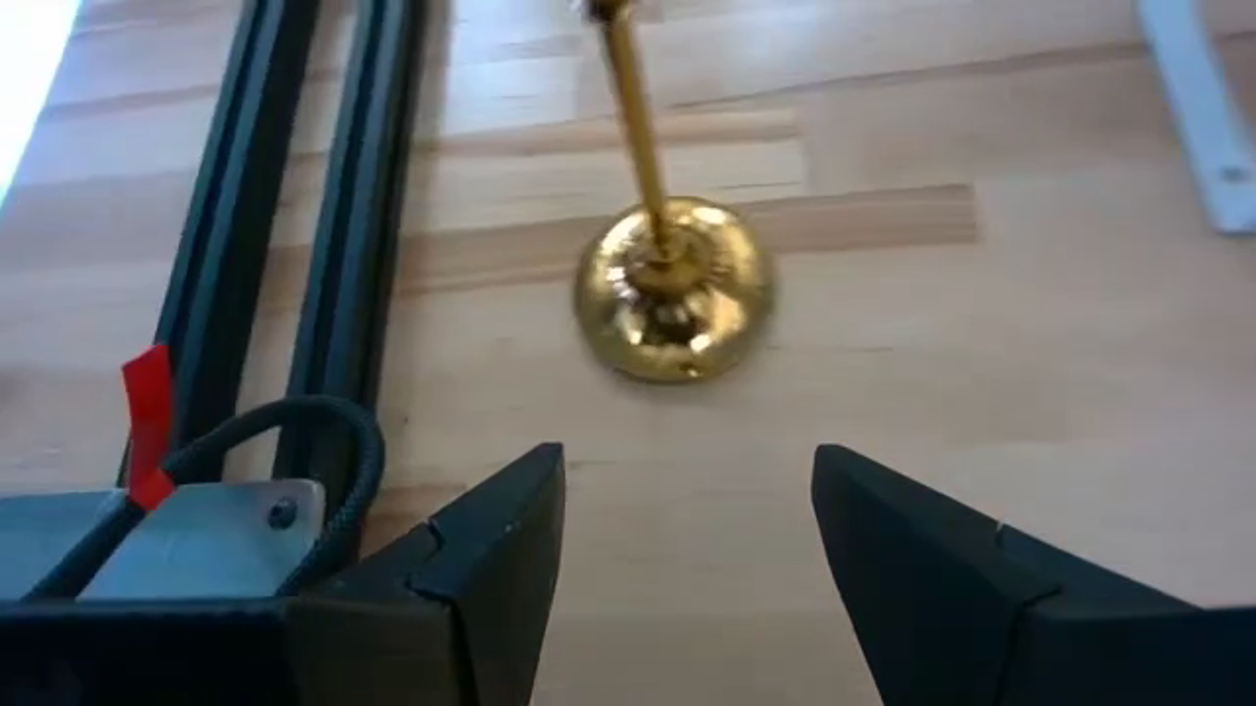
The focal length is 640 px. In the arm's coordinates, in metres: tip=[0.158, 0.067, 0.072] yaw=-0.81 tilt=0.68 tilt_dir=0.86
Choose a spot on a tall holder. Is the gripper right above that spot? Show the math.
Tall holder: at (674, 275)
Spot straight below the gripper: (691, 516)
Offset right in the picture ≈ -0.003 m
Offset up in the picture ≈ 0.072 m
Picture right, in the arm's axes = (cos(yaw), sin(yaw)) = (cos(-0.81), sin(-0.81)) = (0.689, -0.724)
Picture up, in the arm's axes = (-sin(yaw), cos(yaw)) = (0.724, 0.689)
Move = offset right · picture right + offset up · picture up = -0.003 · (0.689, -0.724) + 0.072 · (0.724, 0.689) = (0.050, 0.052) m
Target = tip + move = (0.158, 0.067) + (0.050, 0.052) = (0.208, 0.119) m
Distance to move = √(0.050² + 0.052²) = 0.072 m
Lined up (within 0.02 m)? 0.072 ≥ 0.02, so no
